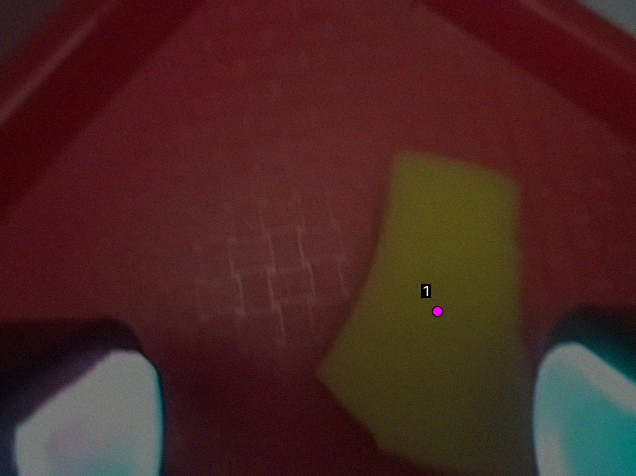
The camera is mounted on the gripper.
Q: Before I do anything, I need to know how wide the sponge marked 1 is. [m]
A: 0.032
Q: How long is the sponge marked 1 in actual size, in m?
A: 0.057
